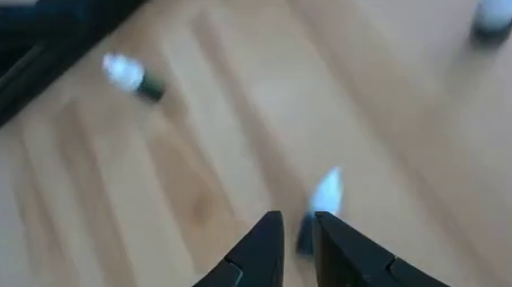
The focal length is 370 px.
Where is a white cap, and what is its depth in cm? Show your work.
Pixel: (124, 70)
Opposite edges: (115, 84), (128, 58)
Apparent size = sqrt((128 - 115)^2 + (84 - 58)^2) = 29 px
True size ≈ 1.9 cm
Depth = focal length * true size / apparent size = 370 * 1.9 / 29 = 24.2 cm
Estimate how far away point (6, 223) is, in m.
0.32
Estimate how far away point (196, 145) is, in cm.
25.4
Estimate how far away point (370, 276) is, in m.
0.07
